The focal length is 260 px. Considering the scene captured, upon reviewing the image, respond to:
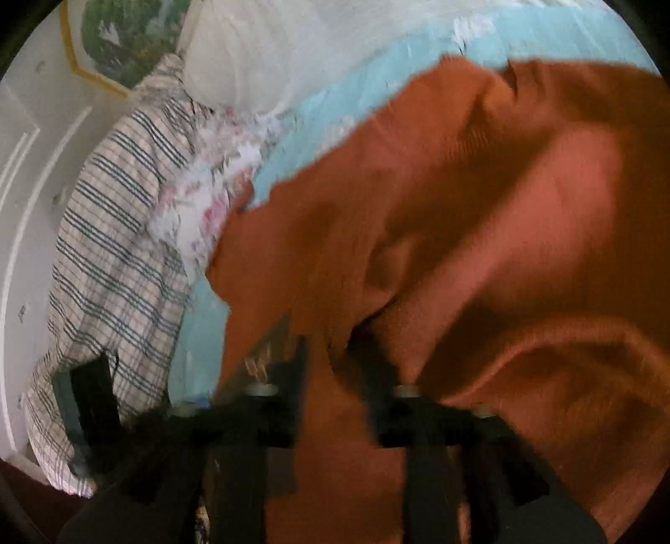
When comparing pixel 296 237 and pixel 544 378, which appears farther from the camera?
pixel 296 237

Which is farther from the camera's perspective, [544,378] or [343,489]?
[343,489]

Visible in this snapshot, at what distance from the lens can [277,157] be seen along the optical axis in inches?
17.61

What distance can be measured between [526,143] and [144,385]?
0.727 metres

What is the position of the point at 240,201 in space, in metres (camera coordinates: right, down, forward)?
(-0.189, -0.155, 0.491)

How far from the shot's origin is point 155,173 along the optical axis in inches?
20.94

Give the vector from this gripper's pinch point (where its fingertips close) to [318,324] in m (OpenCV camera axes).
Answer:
(-0.012, 0.000, 0.068)

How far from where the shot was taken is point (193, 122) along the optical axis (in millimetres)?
570

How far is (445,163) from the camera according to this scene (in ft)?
0.554

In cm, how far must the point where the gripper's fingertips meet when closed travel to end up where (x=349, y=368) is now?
3.9

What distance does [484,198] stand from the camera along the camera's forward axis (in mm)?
129

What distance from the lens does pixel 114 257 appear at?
1.531ft

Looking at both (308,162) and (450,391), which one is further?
(308,162)

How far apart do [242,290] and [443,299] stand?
0.857ft

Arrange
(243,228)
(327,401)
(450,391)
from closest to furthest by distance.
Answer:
(450,391) → (327,401) → (243,228)

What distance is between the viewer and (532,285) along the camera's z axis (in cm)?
10.1

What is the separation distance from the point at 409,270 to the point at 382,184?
85 mm

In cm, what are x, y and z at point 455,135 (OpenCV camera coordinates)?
(9.5, -11.0, 16.3)

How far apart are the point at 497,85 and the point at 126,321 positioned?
2.463 ft

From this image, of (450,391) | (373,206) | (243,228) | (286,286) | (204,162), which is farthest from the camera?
(204,162)

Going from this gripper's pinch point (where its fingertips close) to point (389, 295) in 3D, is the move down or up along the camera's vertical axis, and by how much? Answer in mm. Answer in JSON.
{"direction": "up", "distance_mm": 25}

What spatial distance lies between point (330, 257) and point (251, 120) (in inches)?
21.72

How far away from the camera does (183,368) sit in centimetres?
42.6

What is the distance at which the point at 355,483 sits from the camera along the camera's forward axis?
120 millimetres

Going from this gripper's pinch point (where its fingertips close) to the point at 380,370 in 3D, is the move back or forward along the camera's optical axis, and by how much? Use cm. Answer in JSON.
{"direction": "back", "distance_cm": 2.8}

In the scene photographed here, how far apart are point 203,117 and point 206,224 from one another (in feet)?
1.133

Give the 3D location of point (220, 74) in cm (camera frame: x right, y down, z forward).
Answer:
(-25.6, -46.0, 41.3)
